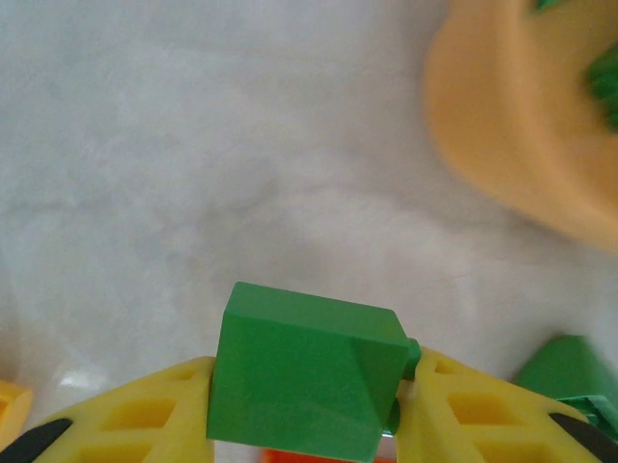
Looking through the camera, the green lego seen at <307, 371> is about 0.080 m away.
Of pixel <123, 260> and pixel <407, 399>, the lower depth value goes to pixel <407, 399>.
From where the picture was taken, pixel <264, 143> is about 0.139 m away.
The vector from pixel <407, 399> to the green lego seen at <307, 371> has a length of 0.023 m.
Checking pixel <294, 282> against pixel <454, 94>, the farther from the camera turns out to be pixel <294, 282>.
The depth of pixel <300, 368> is 0.080 m.
